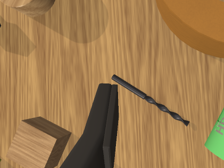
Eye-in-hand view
the block at <38, 145> camera depth: 167 mm
the spot at <2, 149> camera range: 202 mm
the spot at <147, 33> depth (from camera): 176 mm
further back: the spot at <39, 162> or the spot at <42, 29>: the spot at <42, 29>
